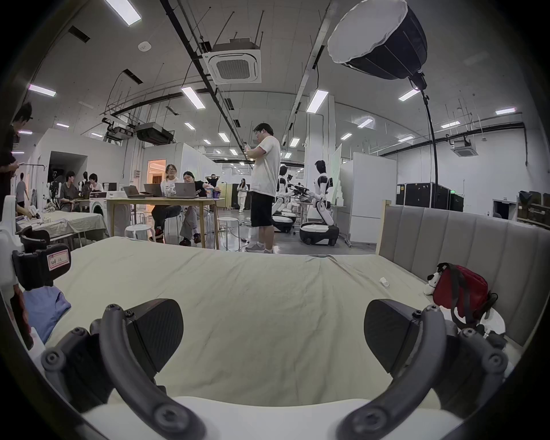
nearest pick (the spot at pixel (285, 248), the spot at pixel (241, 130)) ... spot at pixel (285, 248)
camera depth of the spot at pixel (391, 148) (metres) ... 6.36
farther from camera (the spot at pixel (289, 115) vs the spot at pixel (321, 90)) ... spot at pixel (289, 115)
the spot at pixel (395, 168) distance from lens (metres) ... 2.55
